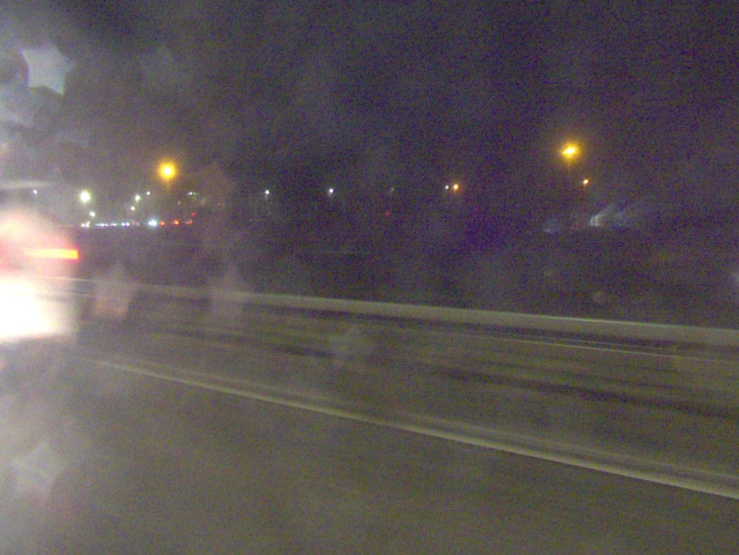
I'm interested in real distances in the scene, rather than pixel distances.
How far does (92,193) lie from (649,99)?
10.0 meters

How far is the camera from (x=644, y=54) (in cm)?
1356

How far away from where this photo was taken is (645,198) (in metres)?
13.1

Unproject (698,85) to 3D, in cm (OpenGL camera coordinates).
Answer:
(543, 316, -1263)

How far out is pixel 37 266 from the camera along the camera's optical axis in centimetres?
556

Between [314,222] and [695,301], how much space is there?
6.12 metres

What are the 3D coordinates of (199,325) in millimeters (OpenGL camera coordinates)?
(-2274, -627, -9221)

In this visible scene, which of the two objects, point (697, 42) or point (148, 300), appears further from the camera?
point (697, 42)

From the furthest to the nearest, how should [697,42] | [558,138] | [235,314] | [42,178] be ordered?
[697,42], [558,138], [235,314], [42,178]

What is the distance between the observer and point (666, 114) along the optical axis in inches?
501

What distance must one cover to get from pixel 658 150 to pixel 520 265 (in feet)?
13.5

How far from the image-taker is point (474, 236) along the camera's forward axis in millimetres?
11767

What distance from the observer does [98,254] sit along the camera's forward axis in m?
6.11

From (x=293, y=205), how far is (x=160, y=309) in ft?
27.2

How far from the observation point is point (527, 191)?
12.1 meters

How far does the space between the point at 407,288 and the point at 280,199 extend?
5.38 m

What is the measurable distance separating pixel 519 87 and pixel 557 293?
12.3 feet

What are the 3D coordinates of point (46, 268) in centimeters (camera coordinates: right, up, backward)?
(-273, 6, -564)

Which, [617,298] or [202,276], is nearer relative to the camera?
[617,298]

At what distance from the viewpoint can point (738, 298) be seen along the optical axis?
878 cm

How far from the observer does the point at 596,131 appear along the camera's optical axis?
1337cm

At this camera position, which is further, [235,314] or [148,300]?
[148,300]

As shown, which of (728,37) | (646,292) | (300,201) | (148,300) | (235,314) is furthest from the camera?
(300,201)
